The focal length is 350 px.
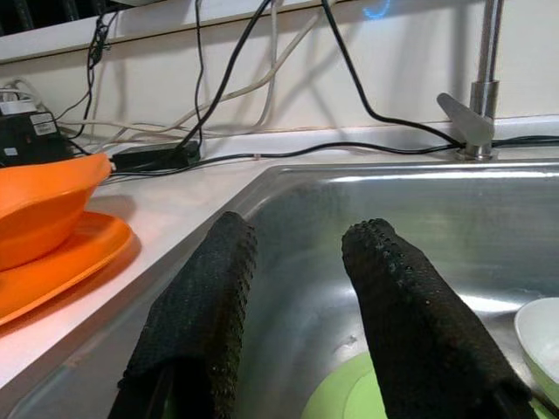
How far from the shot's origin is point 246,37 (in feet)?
1.42

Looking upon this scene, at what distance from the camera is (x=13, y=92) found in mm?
676

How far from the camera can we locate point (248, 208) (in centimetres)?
37.4

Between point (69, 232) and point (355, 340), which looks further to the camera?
point (355, 340)

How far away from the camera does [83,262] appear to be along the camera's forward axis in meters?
0.28

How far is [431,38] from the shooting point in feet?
1.47

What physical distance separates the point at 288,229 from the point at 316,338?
139mm

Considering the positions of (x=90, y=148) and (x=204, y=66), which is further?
(x=90, y=148)

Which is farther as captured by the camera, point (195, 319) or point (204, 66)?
point (204, 66)

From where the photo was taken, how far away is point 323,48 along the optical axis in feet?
1.61

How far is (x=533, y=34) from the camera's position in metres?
0.41

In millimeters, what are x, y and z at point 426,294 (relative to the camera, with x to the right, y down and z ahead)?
(27, 17, 65)

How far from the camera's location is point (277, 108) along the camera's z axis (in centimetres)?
54.6

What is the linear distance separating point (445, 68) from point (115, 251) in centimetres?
44.5

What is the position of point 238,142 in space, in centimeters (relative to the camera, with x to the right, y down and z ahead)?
(-6.9, -10.3, 57.4)

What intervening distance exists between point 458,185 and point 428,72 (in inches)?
6.49

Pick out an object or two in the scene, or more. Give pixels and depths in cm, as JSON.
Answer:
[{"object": "green plate", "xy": [340, 398], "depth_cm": 33.2}]

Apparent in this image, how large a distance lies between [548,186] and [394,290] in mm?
408
